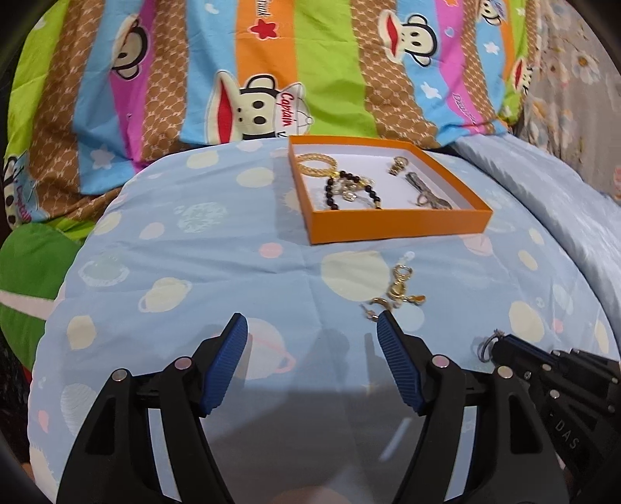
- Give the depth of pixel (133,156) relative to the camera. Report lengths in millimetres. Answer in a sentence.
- Pixel (133,156) sits 394 mm from the camera.
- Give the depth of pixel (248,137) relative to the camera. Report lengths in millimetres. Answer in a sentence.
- Pixel (248,137) sits 414 mm from the camera.
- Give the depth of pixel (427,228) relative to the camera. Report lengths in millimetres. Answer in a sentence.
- Pixel (427,228) sits 206 mm from the camera.
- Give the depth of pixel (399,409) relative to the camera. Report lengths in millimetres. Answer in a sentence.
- Pixel (399,409) sits 107 mm from the camera.
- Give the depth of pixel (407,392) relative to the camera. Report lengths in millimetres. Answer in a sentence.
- Pixel (407,392) sits 71 mm from the camera.
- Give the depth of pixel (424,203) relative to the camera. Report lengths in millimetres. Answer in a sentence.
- Pixel (424,203) sits 256 mm from the camera.
